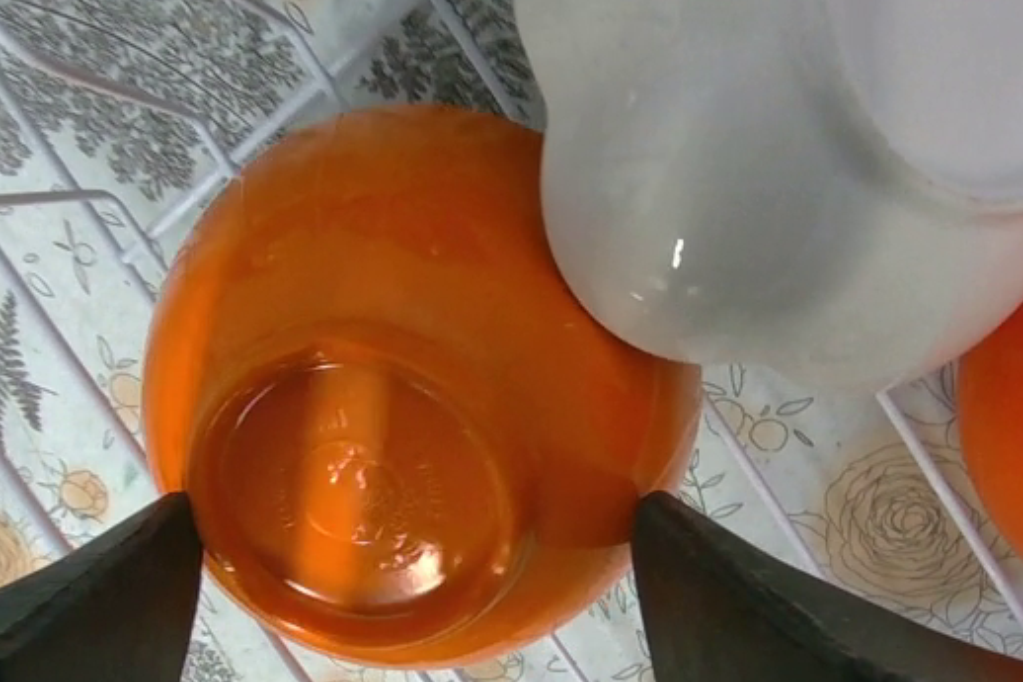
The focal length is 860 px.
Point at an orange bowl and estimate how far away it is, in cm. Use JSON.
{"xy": [411, 431], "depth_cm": 13.1}
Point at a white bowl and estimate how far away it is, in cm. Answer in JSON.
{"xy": [842, 91], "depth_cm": 11.3}
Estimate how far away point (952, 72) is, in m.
0.11
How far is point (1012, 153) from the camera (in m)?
0.11
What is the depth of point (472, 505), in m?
0.13
